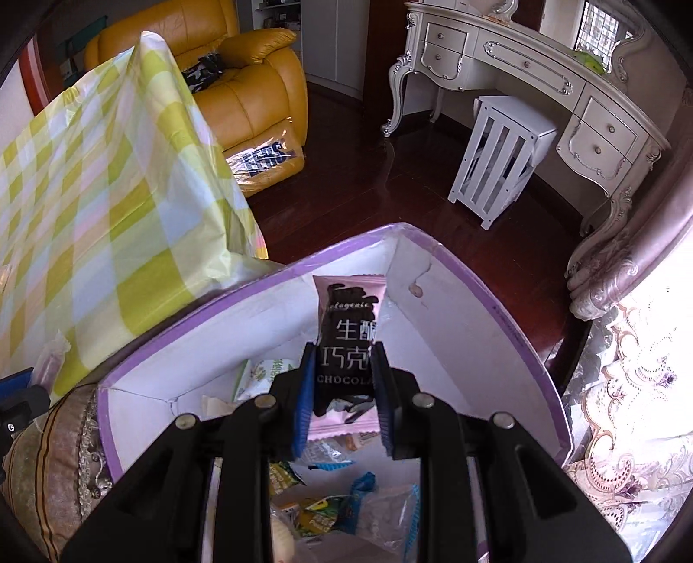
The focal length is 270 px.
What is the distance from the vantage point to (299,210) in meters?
0.989

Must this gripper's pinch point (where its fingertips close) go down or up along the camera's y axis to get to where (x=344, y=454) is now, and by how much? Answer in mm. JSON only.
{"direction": "down", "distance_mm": 105}

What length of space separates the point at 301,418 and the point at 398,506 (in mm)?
160

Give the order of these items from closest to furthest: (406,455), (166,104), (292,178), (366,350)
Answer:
(406,455)
(366,350)
(166,104)
(292,178)

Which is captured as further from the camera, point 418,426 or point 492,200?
point 492,200

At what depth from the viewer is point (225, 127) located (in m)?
0.699

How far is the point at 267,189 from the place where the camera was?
104.0 cm

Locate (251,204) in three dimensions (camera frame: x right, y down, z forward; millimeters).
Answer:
(-380, -326, 995)

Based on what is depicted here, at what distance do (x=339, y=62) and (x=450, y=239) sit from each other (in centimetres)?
152.7

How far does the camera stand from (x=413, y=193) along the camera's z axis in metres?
1.068

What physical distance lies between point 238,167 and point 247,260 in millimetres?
781

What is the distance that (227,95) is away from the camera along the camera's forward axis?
66.0cm

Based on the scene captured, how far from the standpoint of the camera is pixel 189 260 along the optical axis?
0.520 feet

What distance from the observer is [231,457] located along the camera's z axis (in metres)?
0.053

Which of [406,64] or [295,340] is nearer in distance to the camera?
[295,340]

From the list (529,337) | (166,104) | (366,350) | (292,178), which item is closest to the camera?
(366,350)

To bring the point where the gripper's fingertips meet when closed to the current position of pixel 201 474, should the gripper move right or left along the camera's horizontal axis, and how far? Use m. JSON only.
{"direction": "left", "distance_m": 0.041}

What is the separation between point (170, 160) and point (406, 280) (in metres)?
0.243

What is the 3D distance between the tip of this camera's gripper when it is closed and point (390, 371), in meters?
0.039

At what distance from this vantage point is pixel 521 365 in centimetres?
16.5

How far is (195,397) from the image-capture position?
0.774 feet

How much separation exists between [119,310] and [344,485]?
0.236 metres

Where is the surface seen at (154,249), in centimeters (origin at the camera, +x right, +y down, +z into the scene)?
(-14.4, -2.7, 16.2)

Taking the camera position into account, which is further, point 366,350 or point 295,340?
point 295,340

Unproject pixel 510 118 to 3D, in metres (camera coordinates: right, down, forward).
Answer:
(0.519, -0.524, 0.596)

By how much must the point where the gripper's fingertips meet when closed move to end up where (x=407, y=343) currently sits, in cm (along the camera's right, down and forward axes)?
(6.5, 2.6, 14.8)

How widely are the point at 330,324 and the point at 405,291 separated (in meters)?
0.169
